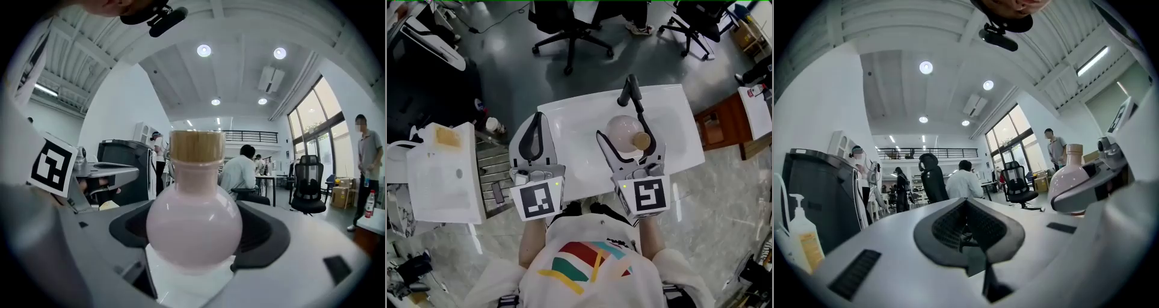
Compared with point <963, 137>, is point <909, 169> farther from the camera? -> no
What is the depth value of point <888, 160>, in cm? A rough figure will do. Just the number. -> 457
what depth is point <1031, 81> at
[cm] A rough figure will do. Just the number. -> 141
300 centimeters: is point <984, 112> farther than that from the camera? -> yes
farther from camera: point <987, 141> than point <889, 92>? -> yes
